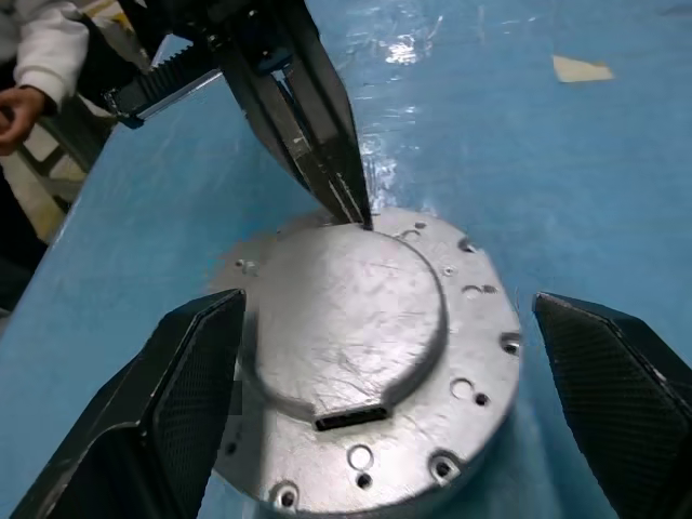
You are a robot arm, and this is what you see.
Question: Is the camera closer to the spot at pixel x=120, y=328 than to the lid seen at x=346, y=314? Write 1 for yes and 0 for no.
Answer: 0

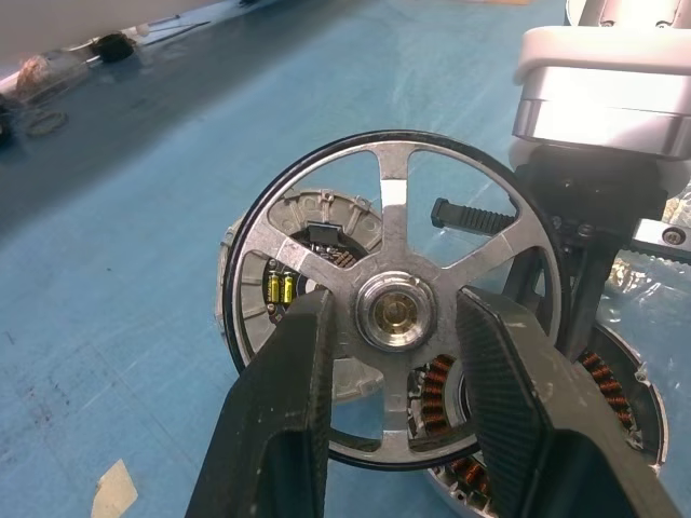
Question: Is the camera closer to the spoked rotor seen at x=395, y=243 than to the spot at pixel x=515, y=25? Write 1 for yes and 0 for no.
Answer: 1

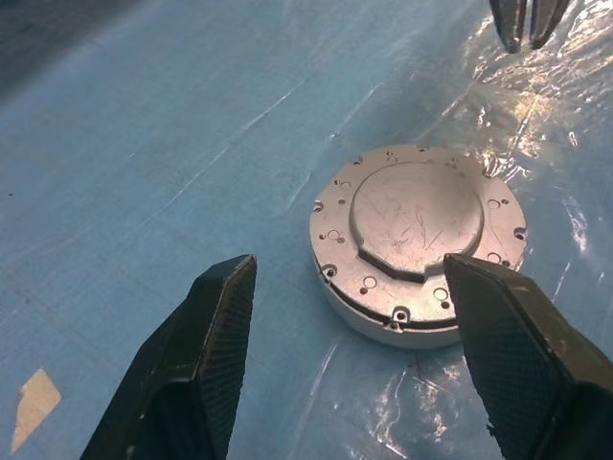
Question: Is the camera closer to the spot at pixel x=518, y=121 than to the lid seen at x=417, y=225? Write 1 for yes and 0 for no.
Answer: 0

